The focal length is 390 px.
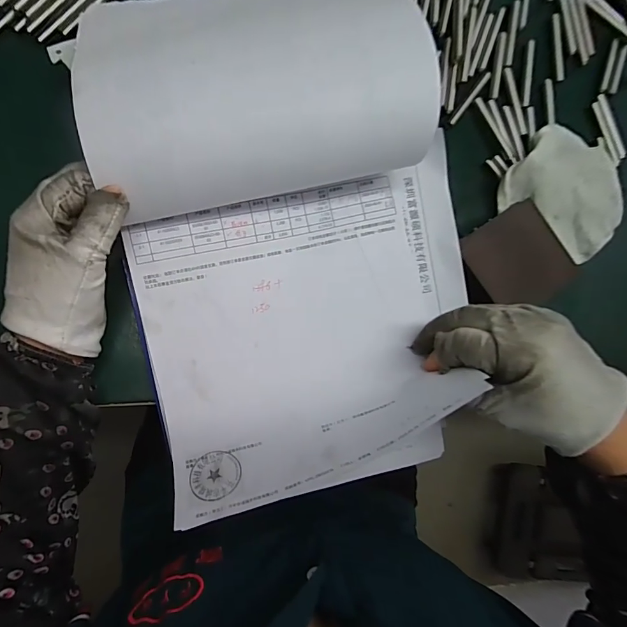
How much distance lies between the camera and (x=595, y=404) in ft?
0.771

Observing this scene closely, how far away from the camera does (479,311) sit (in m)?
0.263

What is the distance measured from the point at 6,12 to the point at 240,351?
0.967ft

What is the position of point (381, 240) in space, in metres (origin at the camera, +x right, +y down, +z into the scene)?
(0.049, -0.053, 0.317)

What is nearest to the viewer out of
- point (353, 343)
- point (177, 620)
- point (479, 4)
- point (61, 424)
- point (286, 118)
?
point (177, 620)

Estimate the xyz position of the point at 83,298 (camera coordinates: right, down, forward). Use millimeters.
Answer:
(-138, -8, 223)

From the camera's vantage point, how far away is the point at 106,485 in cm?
47.2

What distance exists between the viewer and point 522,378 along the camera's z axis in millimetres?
236

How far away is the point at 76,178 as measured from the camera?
22.2 centimetres

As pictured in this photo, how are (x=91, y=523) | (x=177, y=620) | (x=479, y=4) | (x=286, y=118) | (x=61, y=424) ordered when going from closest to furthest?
(x=177, y=620) → (x=61, y=424) → (x=286, y=118) → (x=479, y=4) → (x=91, y=523)

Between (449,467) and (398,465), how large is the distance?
106.0cm

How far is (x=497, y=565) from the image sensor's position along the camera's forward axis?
1155 millimetres

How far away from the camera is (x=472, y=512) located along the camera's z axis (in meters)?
1.199

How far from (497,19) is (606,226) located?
19.9 centimetres

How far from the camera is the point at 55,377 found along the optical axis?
21.5cm

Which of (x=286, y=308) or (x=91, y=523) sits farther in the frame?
(x=91, y=523)

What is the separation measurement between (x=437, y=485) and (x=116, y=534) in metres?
1.084

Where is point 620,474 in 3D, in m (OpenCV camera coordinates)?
(0.178, 0.097, 0.246)

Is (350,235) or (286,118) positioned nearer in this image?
(286,118)

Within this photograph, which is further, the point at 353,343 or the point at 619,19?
the point at 619,19

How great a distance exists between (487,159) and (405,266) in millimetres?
131

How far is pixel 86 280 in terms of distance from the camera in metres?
0.218

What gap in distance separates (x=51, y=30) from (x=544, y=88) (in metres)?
0.404
